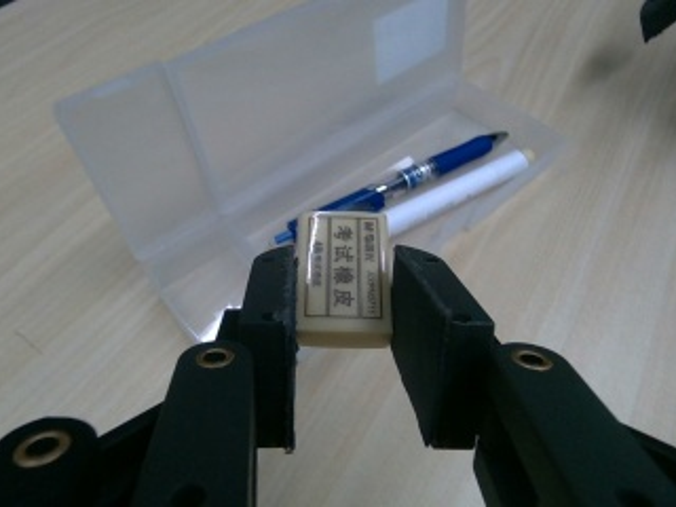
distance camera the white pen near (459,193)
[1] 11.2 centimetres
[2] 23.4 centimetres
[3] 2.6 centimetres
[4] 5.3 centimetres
[2] 23.4 centimetres
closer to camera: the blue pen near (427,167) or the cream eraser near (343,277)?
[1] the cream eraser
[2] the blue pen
[1] the cream eraser
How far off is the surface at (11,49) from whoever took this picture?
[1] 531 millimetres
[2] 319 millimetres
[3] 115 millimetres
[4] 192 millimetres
[2] 319 millimetres
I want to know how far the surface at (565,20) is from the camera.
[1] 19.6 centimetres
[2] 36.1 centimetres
[2] 36.1 centimetres
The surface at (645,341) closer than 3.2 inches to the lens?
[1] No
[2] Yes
[1] No
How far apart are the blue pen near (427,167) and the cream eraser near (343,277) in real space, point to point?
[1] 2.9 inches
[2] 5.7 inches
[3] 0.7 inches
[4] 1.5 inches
[2] 5.7 inches
